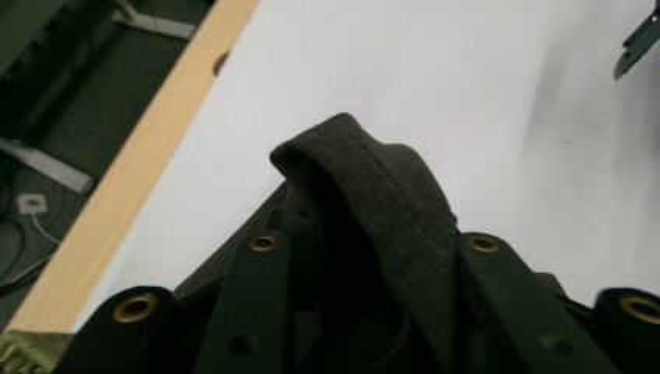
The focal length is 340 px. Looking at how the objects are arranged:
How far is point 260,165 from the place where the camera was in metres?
0.348

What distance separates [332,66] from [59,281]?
0.381 m

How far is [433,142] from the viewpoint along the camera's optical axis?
1.040ft

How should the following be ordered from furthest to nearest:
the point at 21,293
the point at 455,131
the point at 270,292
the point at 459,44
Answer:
the point at 21,293 → the point at 459,44 → the point at 455,131 → the point at 270,292

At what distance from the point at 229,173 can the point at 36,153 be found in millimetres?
1440

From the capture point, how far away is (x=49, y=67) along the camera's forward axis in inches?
62.10

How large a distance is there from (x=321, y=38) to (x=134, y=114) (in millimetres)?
1223

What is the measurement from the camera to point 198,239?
0.330 metres

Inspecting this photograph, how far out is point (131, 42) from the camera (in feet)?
4.980

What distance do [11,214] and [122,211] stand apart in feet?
4.373

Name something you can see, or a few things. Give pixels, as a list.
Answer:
- cloth (374, 179)

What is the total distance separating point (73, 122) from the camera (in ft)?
4.613

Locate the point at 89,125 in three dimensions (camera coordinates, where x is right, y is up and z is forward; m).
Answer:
(-0.988, 0.254, 1.376)

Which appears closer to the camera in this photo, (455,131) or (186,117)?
(455,131)

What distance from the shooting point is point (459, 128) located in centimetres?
31.7

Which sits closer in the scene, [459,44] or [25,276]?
[459,44]

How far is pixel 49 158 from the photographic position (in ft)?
4.286

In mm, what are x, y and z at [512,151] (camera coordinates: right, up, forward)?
(162, 31, 298)
